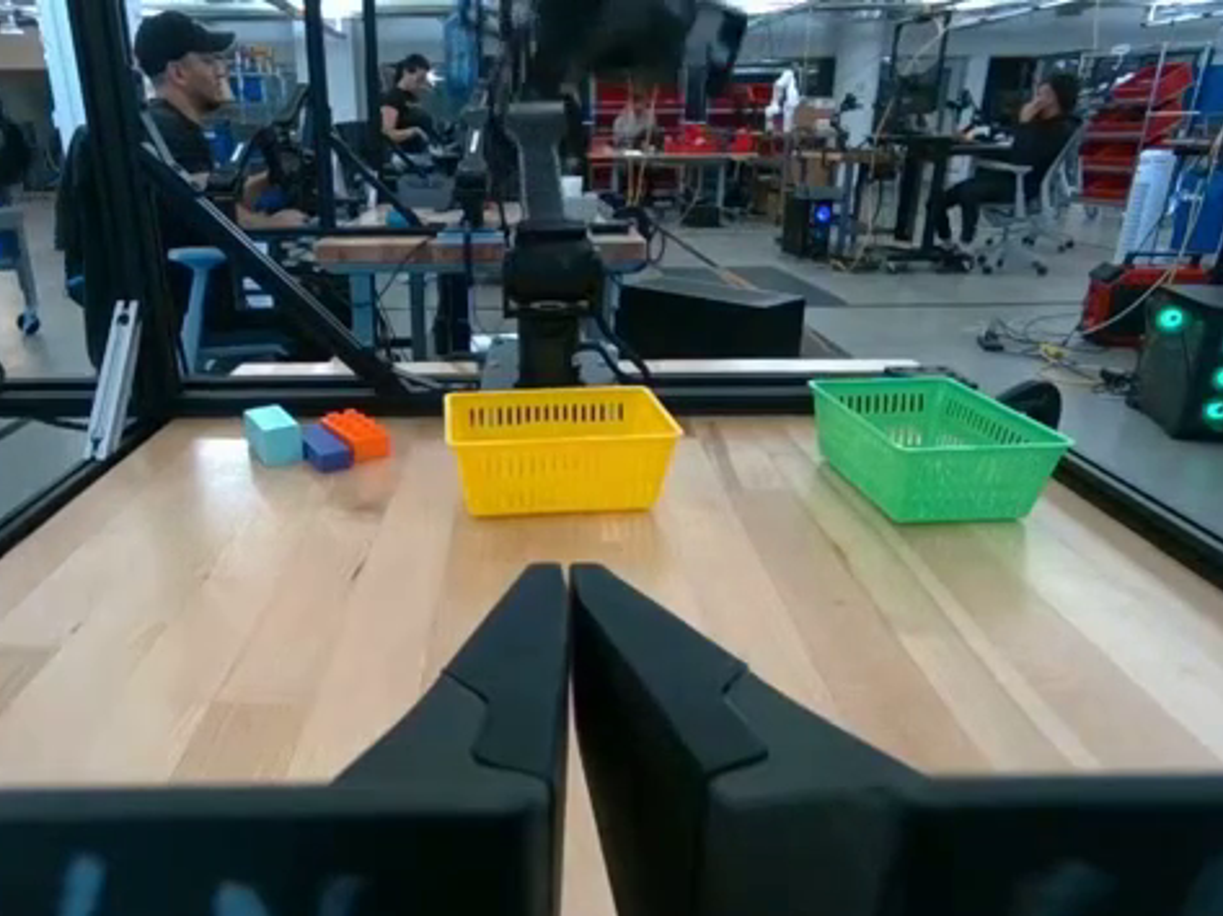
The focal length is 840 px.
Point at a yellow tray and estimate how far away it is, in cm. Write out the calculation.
Location: (559, 448)
Opposite edges: (457, 455), (674, 445)
Apparent span = sqrt((674 - 457)**2 + (455 - 445)**2) = 217 px
Actual span ~ 13.8 cm
Depth = focal length * actual span / apparent span = 840 * 13.8 / 217 = 53.4 cm
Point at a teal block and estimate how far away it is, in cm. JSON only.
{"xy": [272, 428], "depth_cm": 65.0}
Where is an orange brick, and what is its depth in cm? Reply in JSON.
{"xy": [363, 436], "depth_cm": 66.7}
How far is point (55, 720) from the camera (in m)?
0.367
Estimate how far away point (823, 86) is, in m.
4.888
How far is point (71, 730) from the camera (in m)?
0.359
